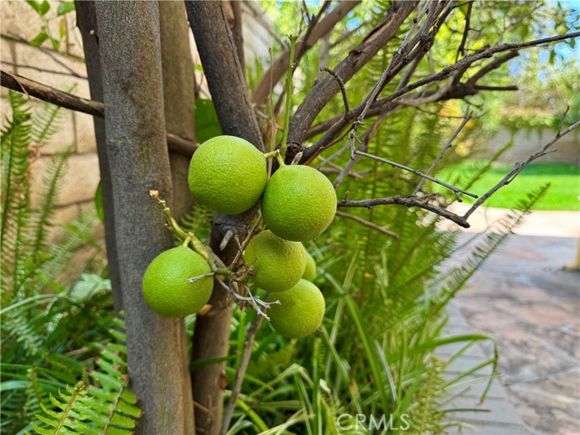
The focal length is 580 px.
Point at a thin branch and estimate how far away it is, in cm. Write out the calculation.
Pixel: (420, 83)
Endpoints: (303, 157), (577, 32)
Apparent size = √((577 − 303)² + (157 − 32)²) = 301 px
Physical size ≈ 27.4 cm
Depth = focal length × physical size / apparent size = 580 × 27.4 / 301 = 52.8 cm
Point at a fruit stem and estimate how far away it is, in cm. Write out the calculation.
Pixel: (288, 96)
Endpoints: (283, 160), (294, 34)
Apparent size = √((294 − 283)² + (160 − 34)²) = 126 px
Physical size ≈ 10.5 cm
Depth = focal length × physical size / apparent size = 580 × 10.5 / 126 = 48.3 cm
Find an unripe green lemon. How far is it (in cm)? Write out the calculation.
Pixel: (227, 175)
Endpoints: (194, 152), (259, 196)
Apparent size = √((259 − 194)² + (196 − 152)²) = 78 px
Physical size ≈ 6.5 cm
Depth = focal length × physical size / apparent size = 580 × 6.5 / 78 = 48.3 cm
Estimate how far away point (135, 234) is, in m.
0.606
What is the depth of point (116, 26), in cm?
56.0
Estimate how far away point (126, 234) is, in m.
0.609
